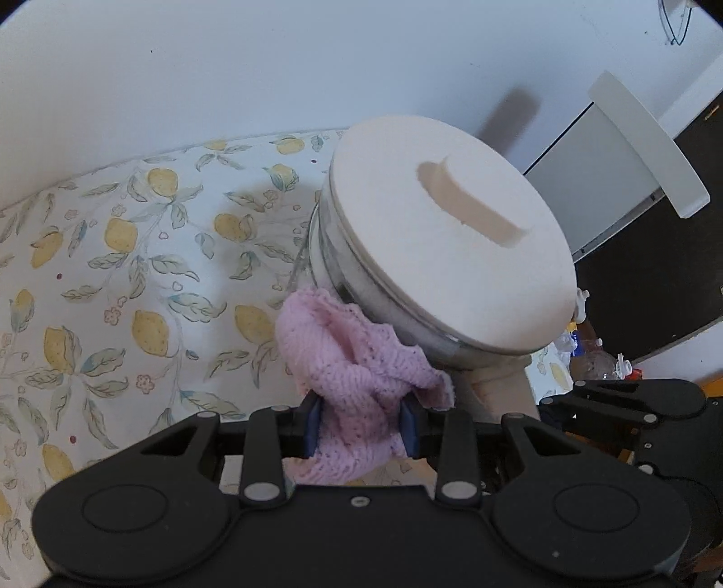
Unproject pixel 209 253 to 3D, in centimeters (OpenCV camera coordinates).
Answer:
(-13.6, -5.1, 27.6)

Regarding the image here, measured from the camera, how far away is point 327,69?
31.3 centimetres

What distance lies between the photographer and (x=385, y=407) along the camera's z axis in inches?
4.81

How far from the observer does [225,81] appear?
267 millimetres

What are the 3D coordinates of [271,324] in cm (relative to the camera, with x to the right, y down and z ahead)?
(-7.5, 1.1, 27.4)

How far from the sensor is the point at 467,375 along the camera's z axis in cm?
14.6

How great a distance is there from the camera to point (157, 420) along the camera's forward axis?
0.206 meters

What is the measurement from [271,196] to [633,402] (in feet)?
1.150

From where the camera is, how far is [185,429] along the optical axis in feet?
0.267

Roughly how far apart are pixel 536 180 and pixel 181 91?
552 millimetres

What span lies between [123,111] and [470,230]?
34.0 cm

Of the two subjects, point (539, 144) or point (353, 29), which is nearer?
point (353, 29)

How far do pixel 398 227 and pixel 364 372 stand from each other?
5.6 cm

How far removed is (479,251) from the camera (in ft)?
0.458

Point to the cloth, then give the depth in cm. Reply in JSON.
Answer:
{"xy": [361, 362], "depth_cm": 11.9}

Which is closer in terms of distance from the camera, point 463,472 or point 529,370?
point 463,472

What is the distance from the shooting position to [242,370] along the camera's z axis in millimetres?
250

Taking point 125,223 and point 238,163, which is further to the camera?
point 238,163
